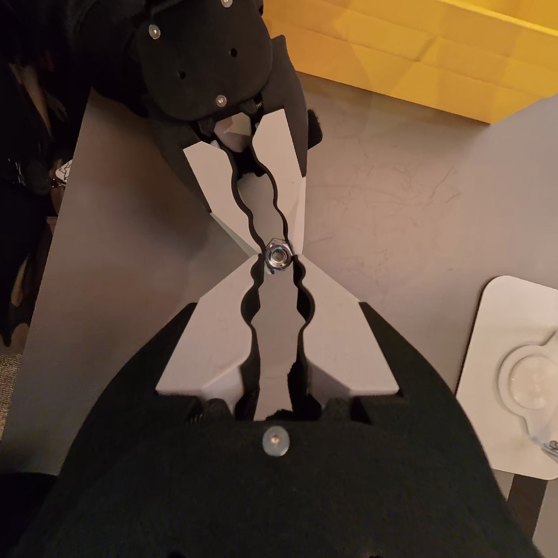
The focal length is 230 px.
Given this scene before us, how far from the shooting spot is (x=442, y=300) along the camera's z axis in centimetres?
27.6

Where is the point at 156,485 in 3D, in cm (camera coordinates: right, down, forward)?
(-2.3, 3.8, 4.3)

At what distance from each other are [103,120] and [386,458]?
34.0cm

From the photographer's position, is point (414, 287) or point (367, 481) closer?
point (367, 481)

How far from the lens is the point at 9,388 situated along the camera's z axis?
847mm

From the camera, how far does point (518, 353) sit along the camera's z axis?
275mm

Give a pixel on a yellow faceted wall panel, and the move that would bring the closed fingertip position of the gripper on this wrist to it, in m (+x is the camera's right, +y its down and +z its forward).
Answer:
(392, 45), offset (0.098, -0.187, 0.049)

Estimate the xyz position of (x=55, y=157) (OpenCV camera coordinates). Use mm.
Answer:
(-247, -135, 259)

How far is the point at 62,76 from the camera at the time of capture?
250mm

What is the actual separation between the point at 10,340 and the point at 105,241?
13.8cm

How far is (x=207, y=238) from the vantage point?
25.1 cm

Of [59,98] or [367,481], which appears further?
[59,98]

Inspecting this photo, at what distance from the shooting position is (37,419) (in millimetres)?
239

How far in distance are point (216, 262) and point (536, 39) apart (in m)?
0.315

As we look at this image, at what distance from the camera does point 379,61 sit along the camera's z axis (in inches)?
8.67

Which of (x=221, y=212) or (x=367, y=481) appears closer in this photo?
(x=367, y=481)

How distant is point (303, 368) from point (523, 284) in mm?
352

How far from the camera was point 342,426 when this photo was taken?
0.052 meters
